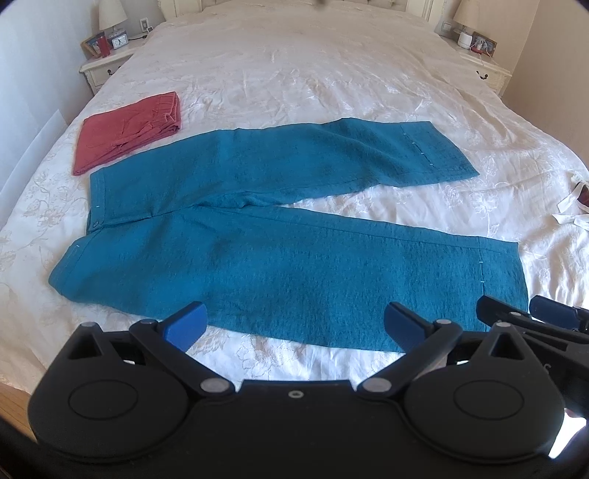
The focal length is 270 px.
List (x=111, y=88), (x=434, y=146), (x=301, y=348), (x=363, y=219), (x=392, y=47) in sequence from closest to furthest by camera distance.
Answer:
(x=301, y=348) → (x=363, y=219) → (x=434, y=146) → (x=111, y=88) → (x=392, y=47)

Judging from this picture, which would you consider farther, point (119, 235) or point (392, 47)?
point (392, 47)

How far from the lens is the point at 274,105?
634mm

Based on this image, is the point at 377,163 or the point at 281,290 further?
the point at 377,163

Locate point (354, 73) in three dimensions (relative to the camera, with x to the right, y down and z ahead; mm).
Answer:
(192, -559, 777)

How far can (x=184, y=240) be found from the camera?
41.8 cm

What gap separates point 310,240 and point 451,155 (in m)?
0.436

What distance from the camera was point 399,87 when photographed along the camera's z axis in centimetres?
74.0

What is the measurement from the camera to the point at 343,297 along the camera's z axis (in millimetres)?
390

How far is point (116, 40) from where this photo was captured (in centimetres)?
109.0

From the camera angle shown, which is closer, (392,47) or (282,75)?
(282,75)

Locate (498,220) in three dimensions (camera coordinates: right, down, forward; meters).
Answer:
(0.445, -0.047, 0.485)

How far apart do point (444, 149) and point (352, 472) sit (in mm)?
704

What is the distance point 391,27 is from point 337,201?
1.292 metres

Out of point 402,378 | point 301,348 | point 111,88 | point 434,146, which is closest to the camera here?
point 402,378

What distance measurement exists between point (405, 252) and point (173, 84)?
2.669 feet

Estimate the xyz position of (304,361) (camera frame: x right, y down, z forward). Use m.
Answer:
(0.010, 0.163, 0.348)

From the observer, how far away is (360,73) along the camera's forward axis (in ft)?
2.545

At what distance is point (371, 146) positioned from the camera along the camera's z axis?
1.831 feet

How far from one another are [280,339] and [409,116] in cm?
64.9

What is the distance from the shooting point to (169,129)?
0.574 metres

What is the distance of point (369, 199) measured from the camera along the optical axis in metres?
0.497

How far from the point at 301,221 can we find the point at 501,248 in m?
0.400
